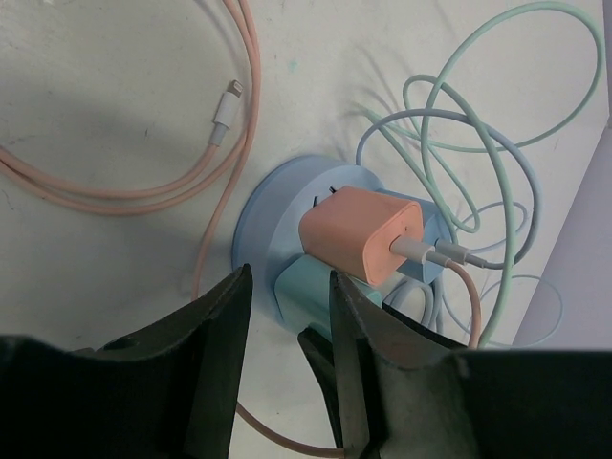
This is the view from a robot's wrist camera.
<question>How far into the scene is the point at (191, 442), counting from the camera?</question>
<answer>0.077 meters</answer>
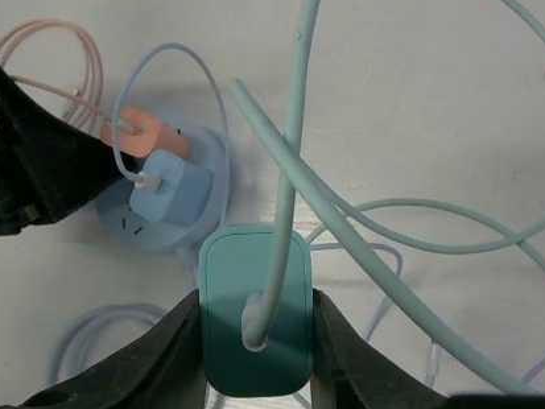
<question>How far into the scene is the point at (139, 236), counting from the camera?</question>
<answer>0.371 meters</answer>
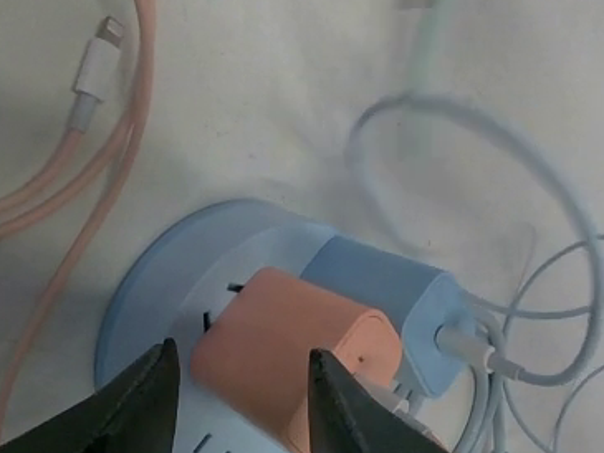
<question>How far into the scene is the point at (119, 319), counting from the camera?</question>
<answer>0.186 meters</answer>
